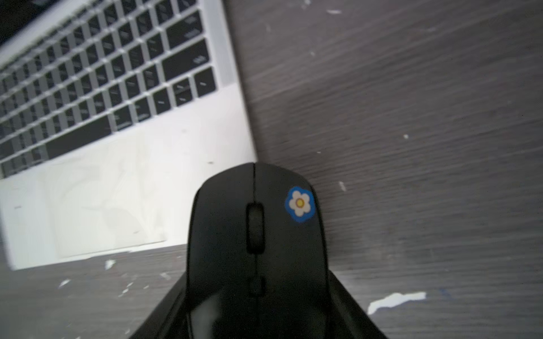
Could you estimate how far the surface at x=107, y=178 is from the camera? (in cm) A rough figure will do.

Maybe 16 cm.

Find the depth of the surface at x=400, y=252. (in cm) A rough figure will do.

I'd say 11 cm.

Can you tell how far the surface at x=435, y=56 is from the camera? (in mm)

Maybe 102 mm.

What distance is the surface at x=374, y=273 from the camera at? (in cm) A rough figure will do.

Around 12 cm.

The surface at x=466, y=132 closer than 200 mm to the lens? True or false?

True.

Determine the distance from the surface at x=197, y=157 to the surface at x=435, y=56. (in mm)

Around 154 mm.

